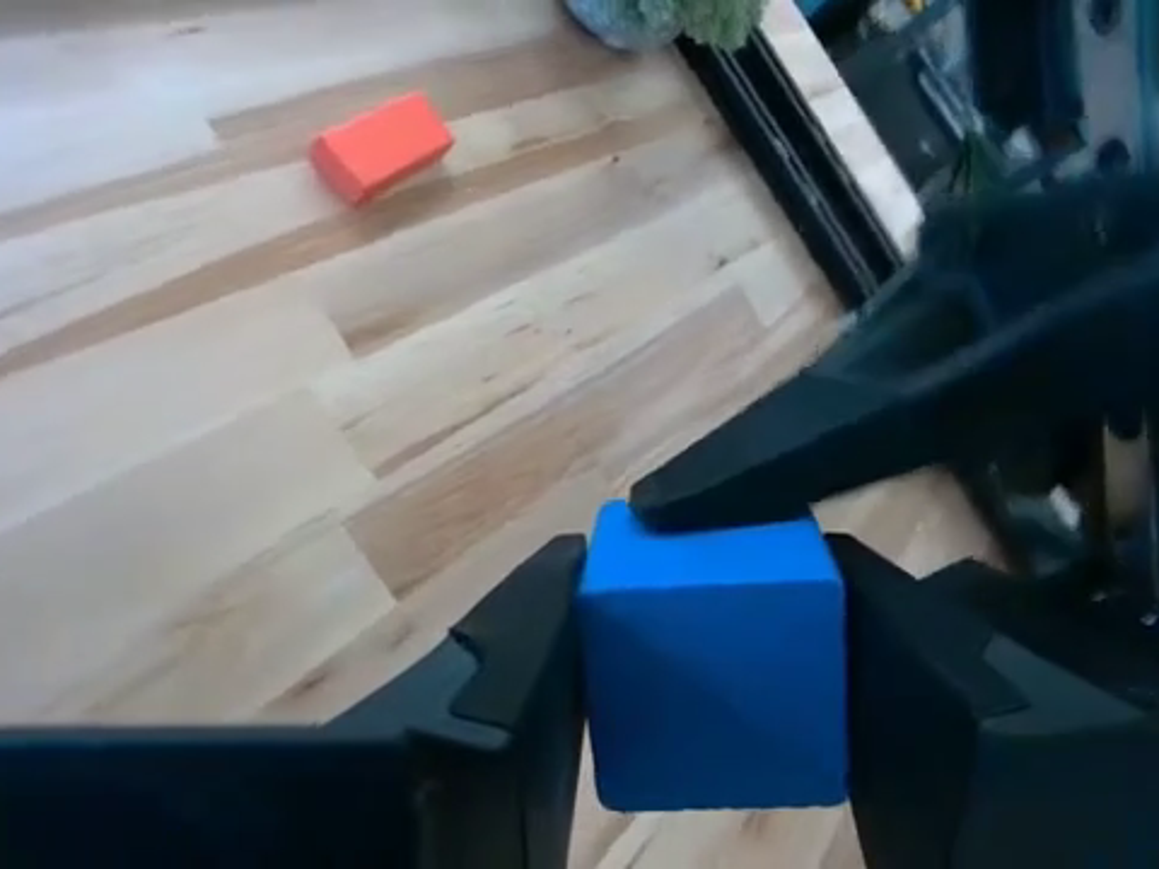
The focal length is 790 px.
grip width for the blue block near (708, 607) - 0.029 m
